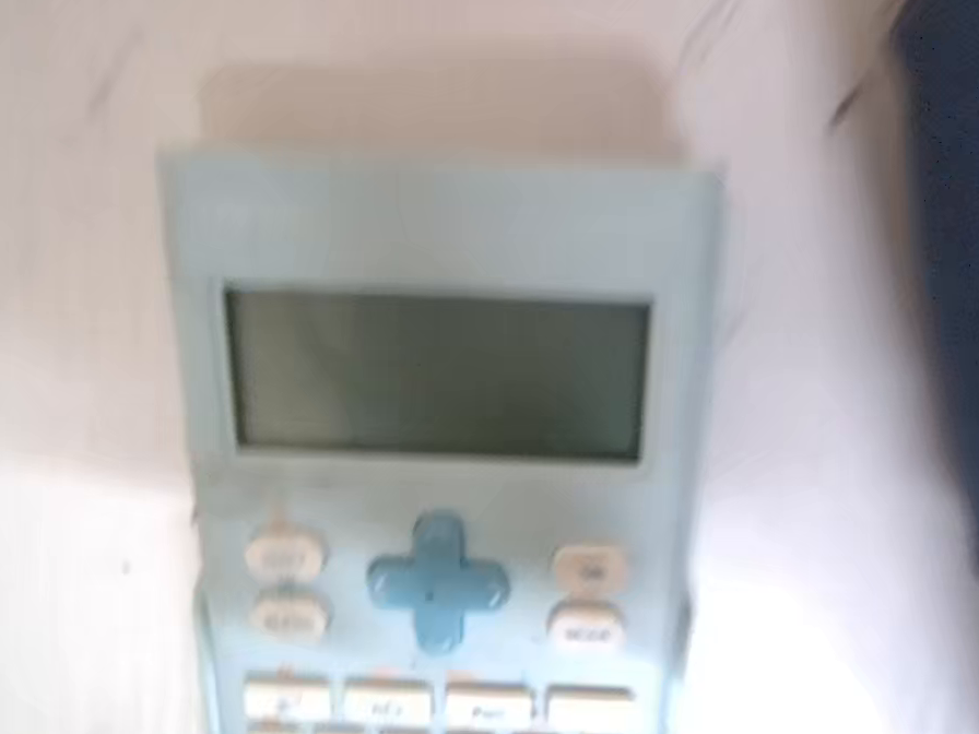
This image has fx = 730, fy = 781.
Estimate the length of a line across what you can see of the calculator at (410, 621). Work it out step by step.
Physical span: about 7.3 cm
Edges: (198, 613), (686, 633)
Span in pixels = sqrt((686 - 198)^2 + (633 - 613)^2) = 488 px
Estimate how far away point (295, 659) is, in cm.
11.0
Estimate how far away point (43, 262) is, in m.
0.110
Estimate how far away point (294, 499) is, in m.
0.103
